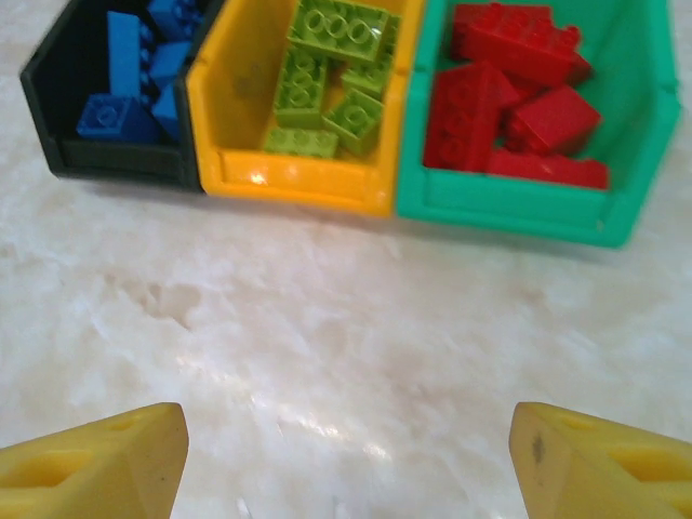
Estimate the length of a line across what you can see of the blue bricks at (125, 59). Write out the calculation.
Physical span ~ 2.8 cm
Endpoints: (110, 60), (152, 58)
Apparent span = sqrt((152 - 110)**2 + (60 - 58)**2) = 42 px
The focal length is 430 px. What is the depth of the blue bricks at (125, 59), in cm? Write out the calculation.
Depth = focal length * physical span / apparent span = 430 * 2.8 / 42 = 28.7 cm
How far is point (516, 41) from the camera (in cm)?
25.1
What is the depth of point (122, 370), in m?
0.260
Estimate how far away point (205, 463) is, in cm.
23.1
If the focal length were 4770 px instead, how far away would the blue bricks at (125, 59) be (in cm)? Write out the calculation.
Depth = focal length * physical span / apparent span = 4770 * 2.8 / 42 = 318.0 cm
